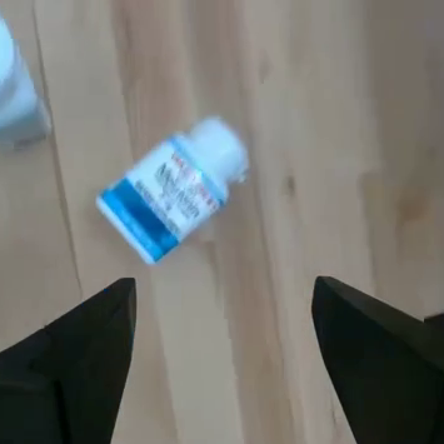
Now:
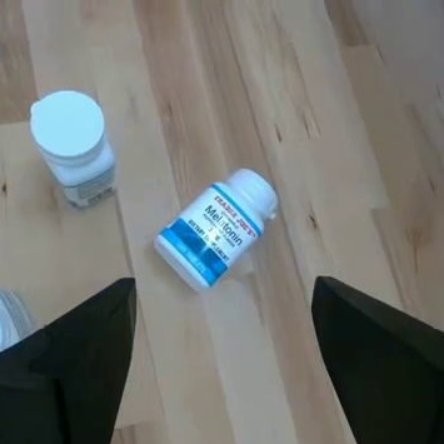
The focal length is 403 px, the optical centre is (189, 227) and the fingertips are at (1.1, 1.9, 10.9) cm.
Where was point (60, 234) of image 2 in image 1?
out of view
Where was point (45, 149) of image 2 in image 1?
out of view
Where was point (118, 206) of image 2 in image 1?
[55, 152]
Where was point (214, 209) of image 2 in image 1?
[169, 169]
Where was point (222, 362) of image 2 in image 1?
[167, 338]
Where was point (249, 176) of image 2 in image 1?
[216, 131]
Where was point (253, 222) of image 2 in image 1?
[215, 187]
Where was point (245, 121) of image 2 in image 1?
[223, 50]
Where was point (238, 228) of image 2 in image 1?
[196, 196]
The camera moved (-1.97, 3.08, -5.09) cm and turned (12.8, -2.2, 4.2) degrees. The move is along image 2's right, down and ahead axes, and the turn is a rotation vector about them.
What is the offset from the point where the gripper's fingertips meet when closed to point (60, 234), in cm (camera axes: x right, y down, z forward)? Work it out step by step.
Match in image 1: out of view, so can't triangulate
Depth by eye ≈ 28.9 cm
Right of the camera = (x - centre x) * depth / focal length = (60 - 189) * 28.9 / 403 = -9.3 cm
Down from the camera = (y - centre y) * depth / focal length = (234 - 227) * 28.9 / 403 = 0.5 cm
From the fingertips = (right, down, depth) - fingertips = (-9.3, 0.5, 28.9) - (1.1, 1.9, 10.9) = (-10.4, -1.4, 18.0) cm
If I closed now, would that point be between the fingertips? no
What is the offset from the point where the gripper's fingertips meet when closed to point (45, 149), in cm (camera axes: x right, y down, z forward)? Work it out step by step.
Match in image 1: out of view, so can't triangulate
Depth by eye ≈ 21.5 cm
Right of the camera = (x - centre x) * depth / focal length = (45 - 189) * 21.5 / 403 = -7.7 cm
Down from the camera = (y - centre y) * depth / focal length = (149 - 227) * 21.5 / 403 = -4.2 cm
From the fingertips = (right, down, depth) - fingertips = (-7.7, -4.2, 21.5) - (1.1, 1.9, 10.9) = (-8.8, -6.1, 10.6) cm
If I closed now, would that point be between the fingertips? no
